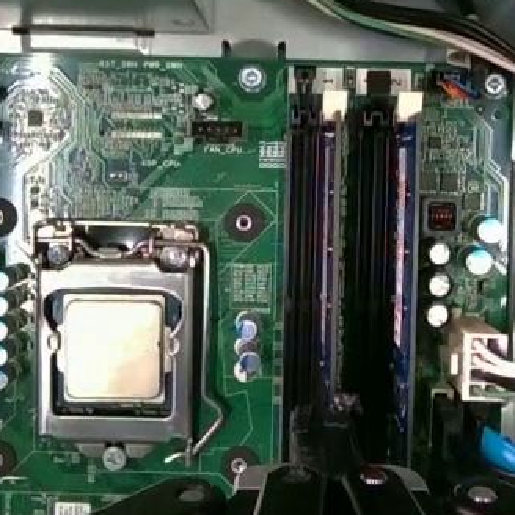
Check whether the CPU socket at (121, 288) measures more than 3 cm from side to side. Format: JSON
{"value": true}
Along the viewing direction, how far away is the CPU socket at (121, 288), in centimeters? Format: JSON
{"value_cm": 18.4}
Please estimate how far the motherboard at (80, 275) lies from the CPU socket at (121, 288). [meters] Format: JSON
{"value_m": 0.013}
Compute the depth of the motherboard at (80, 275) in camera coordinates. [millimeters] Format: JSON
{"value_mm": 183}
